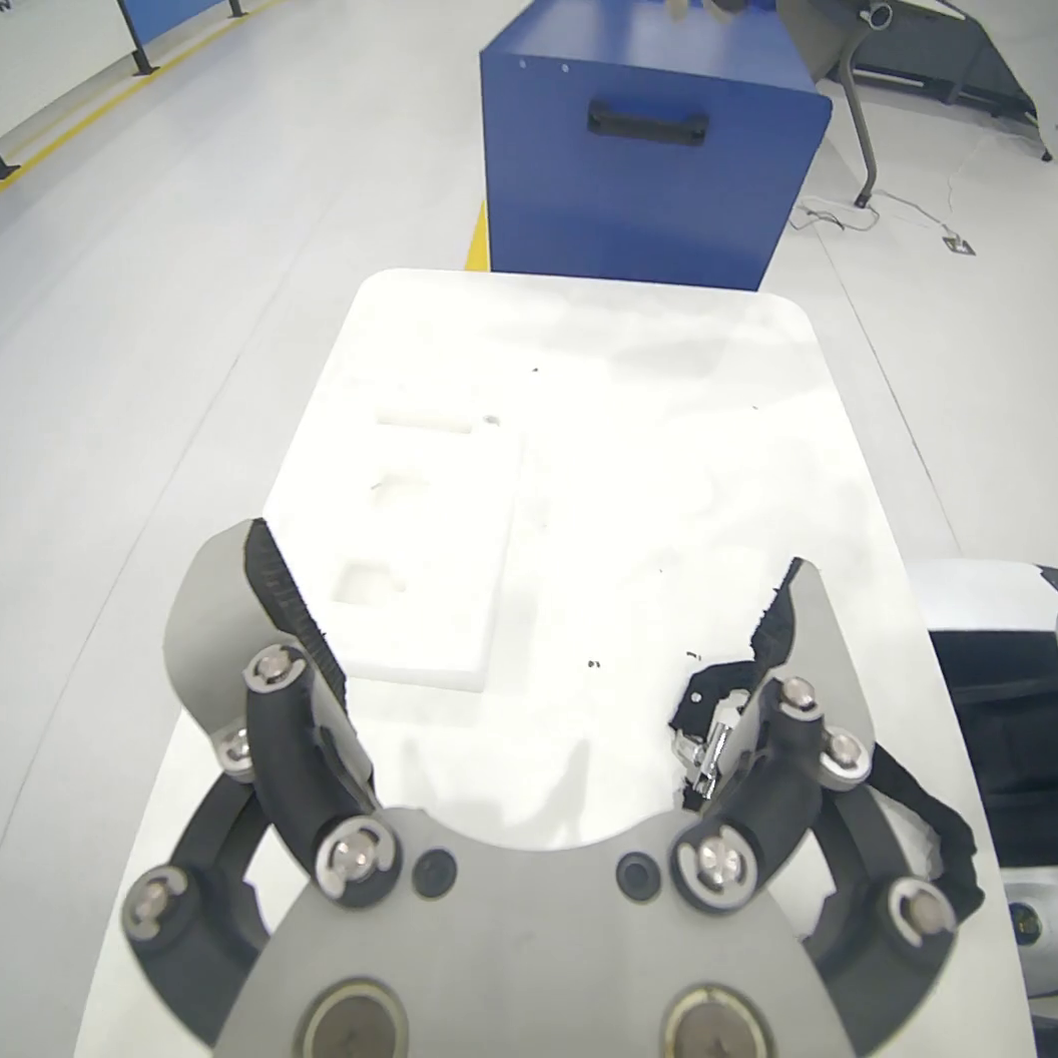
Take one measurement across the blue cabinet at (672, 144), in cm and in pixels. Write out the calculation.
Real span: about 40.5 cm
Edges: (484, 142), (819, 146)
Span in the image = sqrt((819 - 484)^2 + (146 - 142)^2) = 335 px
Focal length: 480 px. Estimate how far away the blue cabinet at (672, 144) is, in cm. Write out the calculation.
Depth = focal length * real span / span in the image = 480 * 40.5 / 335 = 58.0 cm
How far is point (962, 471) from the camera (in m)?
1.32
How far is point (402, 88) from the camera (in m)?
2.54
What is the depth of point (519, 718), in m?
0.35
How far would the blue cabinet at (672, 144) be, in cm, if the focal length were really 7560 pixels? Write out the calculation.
Depth = focal length * real span / span in the image = 7560 * 40.5 / 335 = 914.0 cm
